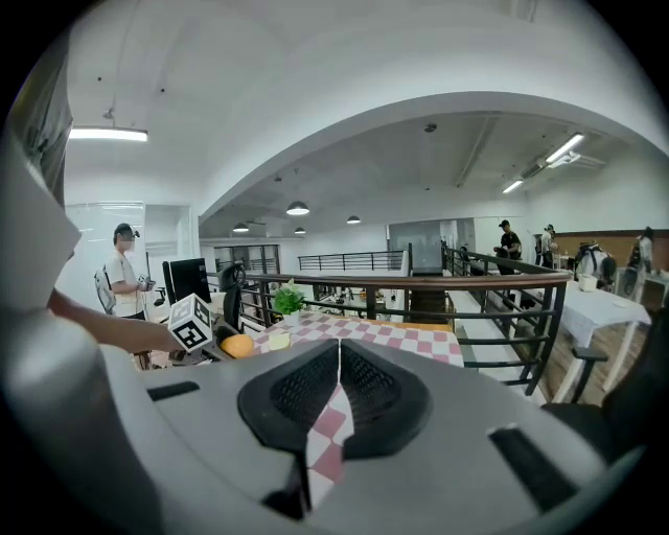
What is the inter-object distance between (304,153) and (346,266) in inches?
235.14

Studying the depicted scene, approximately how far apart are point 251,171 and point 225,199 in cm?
96.0

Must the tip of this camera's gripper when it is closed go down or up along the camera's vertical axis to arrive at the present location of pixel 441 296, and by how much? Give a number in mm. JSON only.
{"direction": "down", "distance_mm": 927}

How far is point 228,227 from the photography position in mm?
4923

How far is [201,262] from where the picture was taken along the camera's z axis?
1.258 metres

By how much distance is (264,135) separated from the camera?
4.503 feet

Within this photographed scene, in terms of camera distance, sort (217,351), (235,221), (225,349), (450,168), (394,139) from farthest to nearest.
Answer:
1. (235,221)
2. (450,168)
3. (394,139)
4. (225,349)
5. (217,351)

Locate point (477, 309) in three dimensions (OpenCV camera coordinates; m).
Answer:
(2.299, 0.765, 2.101)

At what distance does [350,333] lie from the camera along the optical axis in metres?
0.792

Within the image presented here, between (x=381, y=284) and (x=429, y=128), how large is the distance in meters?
2.312

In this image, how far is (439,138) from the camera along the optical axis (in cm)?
252.8

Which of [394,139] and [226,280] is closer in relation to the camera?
[226,280]

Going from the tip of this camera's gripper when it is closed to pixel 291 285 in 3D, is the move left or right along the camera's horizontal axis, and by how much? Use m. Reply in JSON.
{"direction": "left", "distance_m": 0.259}

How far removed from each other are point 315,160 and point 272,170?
242.2cm

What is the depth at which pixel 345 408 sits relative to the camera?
36.6 centimetres

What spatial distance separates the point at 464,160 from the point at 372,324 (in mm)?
4986

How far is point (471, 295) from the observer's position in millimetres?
2647

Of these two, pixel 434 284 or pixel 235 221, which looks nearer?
pixel 434 284

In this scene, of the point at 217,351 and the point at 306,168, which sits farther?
the point at 306,168

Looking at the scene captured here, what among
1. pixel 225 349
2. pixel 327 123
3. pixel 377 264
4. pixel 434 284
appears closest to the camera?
pixel 225 349

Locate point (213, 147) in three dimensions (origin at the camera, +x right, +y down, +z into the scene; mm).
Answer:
(-2476, -2292, 2191)

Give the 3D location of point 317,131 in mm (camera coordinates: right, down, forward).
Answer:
(-180, -1067, 1041)

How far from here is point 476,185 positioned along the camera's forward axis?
408.7 cm

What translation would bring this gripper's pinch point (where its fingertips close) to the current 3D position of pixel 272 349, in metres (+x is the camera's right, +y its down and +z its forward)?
(-0.299, 0.335, 0.528)

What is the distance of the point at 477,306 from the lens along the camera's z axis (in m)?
2.185

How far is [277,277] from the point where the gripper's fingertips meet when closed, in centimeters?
156.0

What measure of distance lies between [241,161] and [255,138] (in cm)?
34.6
